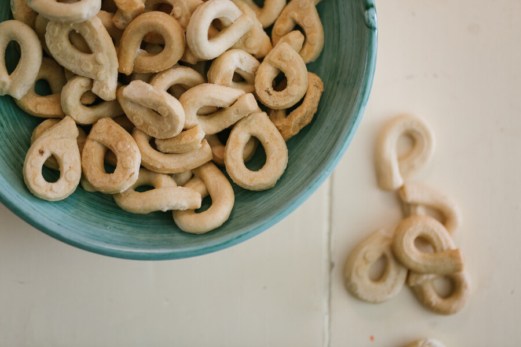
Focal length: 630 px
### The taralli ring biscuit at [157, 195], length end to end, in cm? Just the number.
4.0

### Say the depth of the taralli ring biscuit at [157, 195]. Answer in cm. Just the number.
29.1

